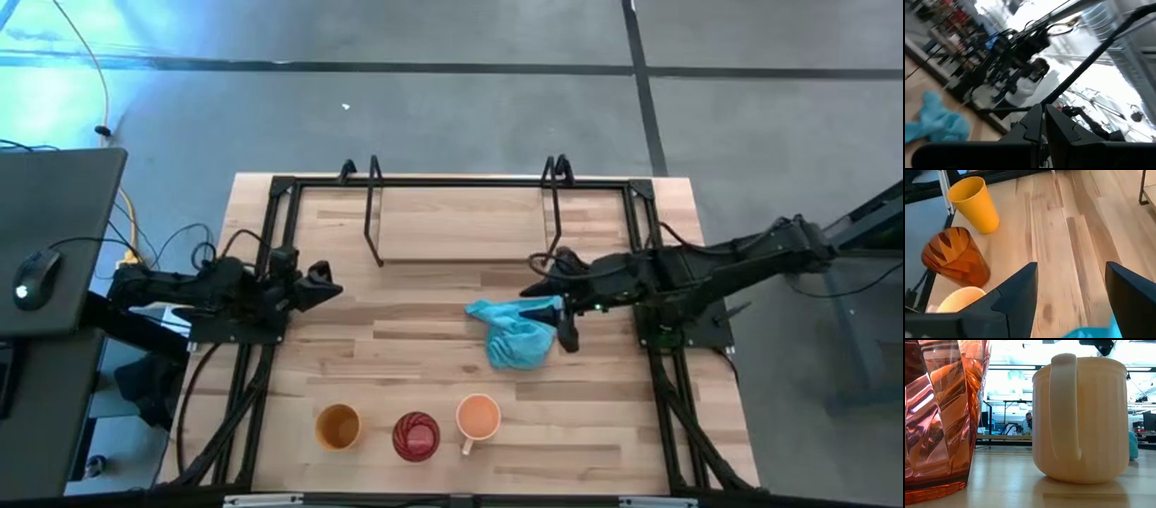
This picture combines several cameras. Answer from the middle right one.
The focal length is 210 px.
<question>Say whether the arm needs to shift left or right to align with the cups seen at (975, 203). Return JSON.</question>
<answer>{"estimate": "left"}</answer>
<question>If the end effector travels 50 cm straight along where it's pointed, does it stop short of the cups seen at (975, 203)? Return JSON.</question>
<answer>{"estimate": false}</answer>
